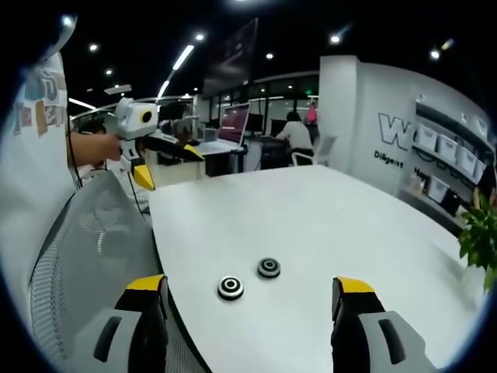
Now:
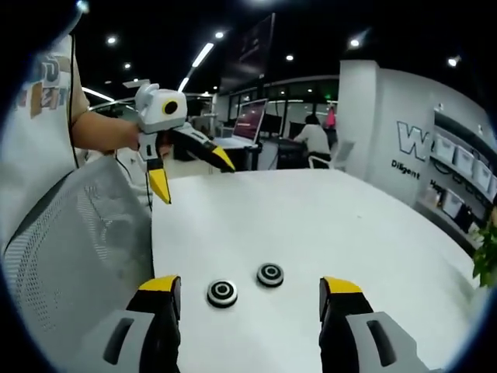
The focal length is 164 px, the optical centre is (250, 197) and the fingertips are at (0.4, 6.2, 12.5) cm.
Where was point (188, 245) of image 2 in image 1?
[191, 248]
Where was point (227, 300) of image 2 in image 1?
[235, 293]
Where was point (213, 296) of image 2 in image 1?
[223, 290]
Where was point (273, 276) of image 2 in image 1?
[271, 268]
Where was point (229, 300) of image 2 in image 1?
[237, 293]
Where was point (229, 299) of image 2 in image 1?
[237, 292]
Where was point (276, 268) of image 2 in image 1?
[274, 261]
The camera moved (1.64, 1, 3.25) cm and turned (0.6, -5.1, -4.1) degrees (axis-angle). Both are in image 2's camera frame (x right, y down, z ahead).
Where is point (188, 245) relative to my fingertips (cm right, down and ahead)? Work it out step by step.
Same point in image 1: (191, 248)
Lens distortion: small
Without the rotation = (191, 248) rotated by (-0.6, 5.1, 4.1) degrees = (203, 245)
Shift in x = 203 − 188 = 15 px
Pixels from centre = 203 − 250 = -47 px
Depth = (focal length × move right − pixels from centre × move ahead) ÷ shift = (164 × 1.64 − (-47) × 3.25) ÷ 15 = (268.96 − (-152.75)) ÷ 15 = 421.71 ÷ 15 = 28.1 cm
Right of the camera ≈ -11.6 cm
Down from the camera ≈ 9.0 cm
From the fingertips = (right, down, depth) − fingertips = (-11.6, 9.0, 28.1) − (0.4, 6.2, 12.5) = (-12.0, 2.8, 15.6) cm
Between the fingers? no
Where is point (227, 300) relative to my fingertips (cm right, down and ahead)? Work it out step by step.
Same point in image 1: (235, 293)
Lens distortion: noticeable, but triangulation still works here
Without the rotation = (235, 293) rotated by (-0.6, 5.1, 4.1) degrees = (243, 294)
Shift in x = 243 − 227 = 16 px
Pixels from centre = 243 − 250 = -7 px
Depth = (focal length × move right − pixels from centre × move ahead) ÷ shift = (164 × 1.64 − (-7) × 3.25) ÷ 16 = (268.96 − (-22.75)) ÷ 16 = 291.71 ÷ 16 = 18.2 cm
Right of the camera ≈ -2.9 cm
Down from the camera ≈ 13.4 cm
From the fingertips = (right, down, depth) − fingertips = (-2.9, 13.4, 18.2) − (0.4, 6.2, 12.5) = (-3.3, 7.2, 5.7) cm
Between the fingers? no
